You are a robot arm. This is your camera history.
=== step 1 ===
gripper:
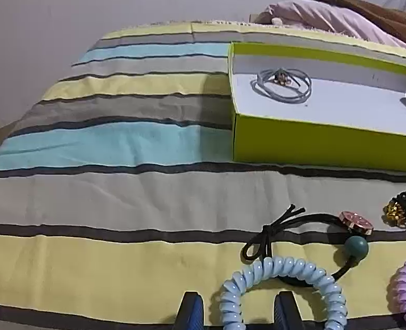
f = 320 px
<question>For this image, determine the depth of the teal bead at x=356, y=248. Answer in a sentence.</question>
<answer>The distance between the lens and the teal bead at x=356, y=248 is 0.141 metres.</answer>
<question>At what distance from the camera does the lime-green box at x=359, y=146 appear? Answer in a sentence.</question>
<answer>The z-distance from the camera to the lime-green box at x=359, y=146 is 0.186 metres.</answer>
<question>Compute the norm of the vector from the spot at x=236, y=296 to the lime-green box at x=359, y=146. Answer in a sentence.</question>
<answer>The segment joining the spot at x=236, y=296 and the lime-green box at x=359, y=146 has a length of 0.125 metres.</answer>
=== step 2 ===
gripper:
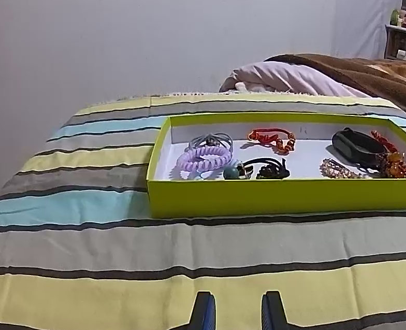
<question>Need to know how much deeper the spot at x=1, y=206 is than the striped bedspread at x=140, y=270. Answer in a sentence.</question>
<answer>Compared with the striped bedspread at x=140, y=270, the spot at x=1, y=206 is farther from the lens by 0.079 metres.</answer>
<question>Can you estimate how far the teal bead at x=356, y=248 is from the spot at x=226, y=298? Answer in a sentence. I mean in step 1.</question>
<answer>Between the spot at x=226, y=298 and the teal bead at x=356, y=248, the distance is 0.071 metres.</answer>
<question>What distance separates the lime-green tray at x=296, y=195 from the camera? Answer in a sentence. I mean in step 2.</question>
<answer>The photo places the lime-green tray at x=296, y=195 at a depth of 0.236 metres.</answer>
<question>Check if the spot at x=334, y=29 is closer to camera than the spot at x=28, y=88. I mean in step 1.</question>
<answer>yep</answer>
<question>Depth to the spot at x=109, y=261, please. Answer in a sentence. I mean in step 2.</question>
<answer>Relative to the camera, the spot at x=109, y=261 sits at a depth of 0.210 metres.</answer>
